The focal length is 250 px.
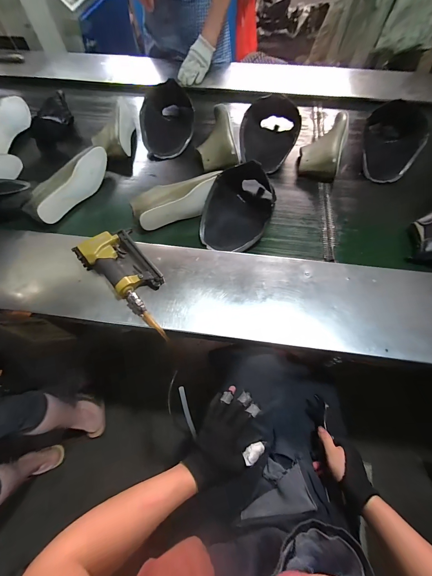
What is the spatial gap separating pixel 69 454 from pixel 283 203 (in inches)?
50.07

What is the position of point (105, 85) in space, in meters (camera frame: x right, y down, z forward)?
(-0.466, -0.857, 1.077)

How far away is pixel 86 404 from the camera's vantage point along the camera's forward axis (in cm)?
102.2

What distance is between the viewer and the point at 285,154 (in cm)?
77.3

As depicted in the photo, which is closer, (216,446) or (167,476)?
(167,476)

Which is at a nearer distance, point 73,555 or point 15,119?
point 73,555

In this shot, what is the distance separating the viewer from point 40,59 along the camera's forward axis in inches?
47.85

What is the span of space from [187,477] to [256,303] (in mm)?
354

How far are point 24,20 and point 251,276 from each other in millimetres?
1593

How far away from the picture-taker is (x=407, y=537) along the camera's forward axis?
0.377m

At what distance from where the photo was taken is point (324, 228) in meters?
0.712

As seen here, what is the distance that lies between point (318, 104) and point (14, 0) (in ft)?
4.469

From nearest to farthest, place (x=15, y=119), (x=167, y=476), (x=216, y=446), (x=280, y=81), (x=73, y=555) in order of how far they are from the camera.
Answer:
(x=73, y=555) → (x=167, y=476) → (x=216, y=446) → (x=15, y=119) → (x=280, y=81)

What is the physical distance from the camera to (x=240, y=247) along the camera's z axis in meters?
0.680

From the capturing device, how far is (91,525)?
13.44 inches

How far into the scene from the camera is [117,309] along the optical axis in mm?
573

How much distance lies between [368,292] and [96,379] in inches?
44.66

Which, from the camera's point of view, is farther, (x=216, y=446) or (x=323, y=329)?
(x=323, y=329)

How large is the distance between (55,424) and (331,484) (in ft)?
2.851

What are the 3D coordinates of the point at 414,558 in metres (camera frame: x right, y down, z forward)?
(0.279, 0.381, 0.359)

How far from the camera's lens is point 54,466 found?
38.29 inches

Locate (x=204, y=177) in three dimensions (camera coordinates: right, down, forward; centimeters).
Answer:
(-3.0, -29.9, 69.2)

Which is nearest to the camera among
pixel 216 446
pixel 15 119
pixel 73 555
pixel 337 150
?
pixel 73 555
